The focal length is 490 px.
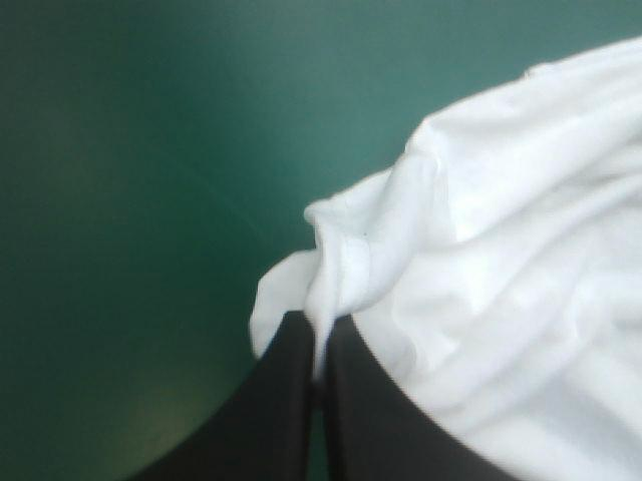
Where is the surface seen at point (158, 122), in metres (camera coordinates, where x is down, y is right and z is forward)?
(-0.060, -0.101, 0.318)

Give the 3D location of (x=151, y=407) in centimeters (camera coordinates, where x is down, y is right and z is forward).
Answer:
(11.3, -9.7, 29.4)

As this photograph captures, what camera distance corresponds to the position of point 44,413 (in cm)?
30.0

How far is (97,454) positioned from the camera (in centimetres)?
29.4

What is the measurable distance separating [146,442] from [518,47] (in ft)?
1.052

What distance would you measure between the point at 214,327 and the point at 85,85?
0.179 metres

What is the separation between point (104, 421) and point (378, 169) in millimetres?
221

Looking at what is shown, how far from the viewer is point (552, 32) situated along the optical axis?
0.299 metres

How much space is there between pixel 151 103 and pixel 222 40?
2.40 inches

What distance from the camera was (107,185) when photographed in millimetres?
315

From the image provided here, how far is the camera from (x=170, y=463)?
0.202 ft

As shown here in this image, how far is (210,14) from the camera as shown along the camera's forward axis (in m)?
0.326

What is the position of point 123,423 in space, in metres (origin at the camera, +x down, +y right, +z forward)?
(0.122, -0.113, 0.295)

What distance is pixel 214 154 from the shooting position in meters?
0.311

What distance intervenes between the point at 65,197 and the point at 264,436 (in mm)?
294

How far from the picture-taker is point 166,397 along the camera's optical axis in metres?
0.294

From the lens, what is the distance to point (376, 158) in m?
0.299

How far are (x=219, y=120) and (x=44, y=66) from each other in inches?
4.98
